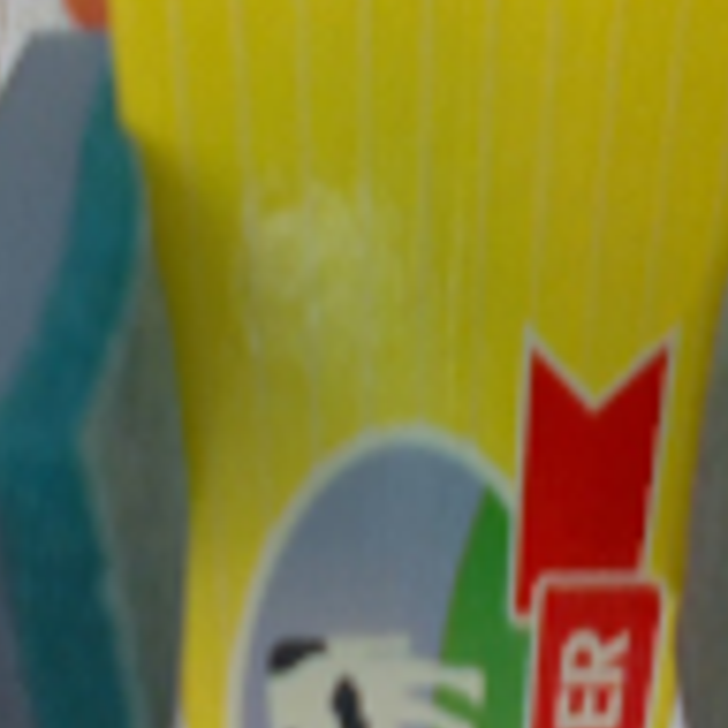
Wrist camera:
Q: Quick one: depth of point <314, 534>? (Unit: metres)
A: around 0.082 m
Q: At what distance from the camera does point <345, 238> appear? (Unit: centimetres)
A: around 7.3 cm
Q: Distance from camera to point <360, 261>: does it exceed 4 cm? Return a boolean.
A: true
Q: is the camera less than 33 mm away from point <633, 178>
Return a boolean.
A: false
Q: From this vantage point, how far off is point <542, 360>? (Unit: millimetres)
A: around 76 mm
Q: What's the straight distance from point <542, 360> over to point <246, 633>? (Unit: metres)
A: around 0.033 m
